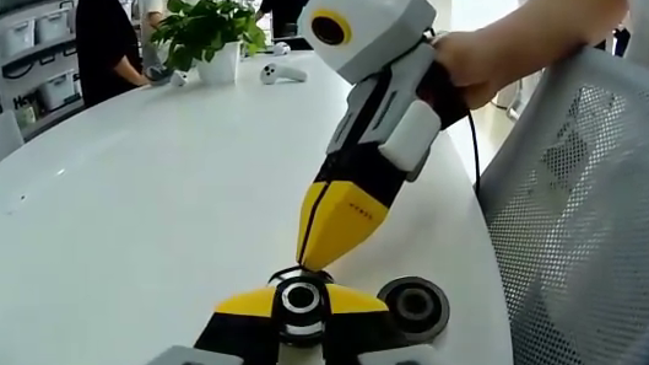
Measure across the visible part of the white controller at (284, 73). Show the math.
Real size ≈ 12.5 cm
Endpoints: (260, 73), (306, 73)
Apparent size = 306 − 260 = 46 px
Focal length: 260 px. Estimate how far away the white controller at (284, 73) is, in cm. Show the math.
Depth = focal length × real size / apparent size = 260 × 12.5 / 46 = 70.7 cm
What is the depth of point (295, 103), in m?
0.50
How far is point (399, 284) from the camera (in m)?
0.13
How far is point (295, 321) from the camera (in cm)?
11.6
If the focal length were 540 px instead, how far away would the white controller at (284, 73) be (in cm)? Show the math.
Depth = focal length × real size / apparent size = 540 × 12.5 / 46 = 146.7 cm
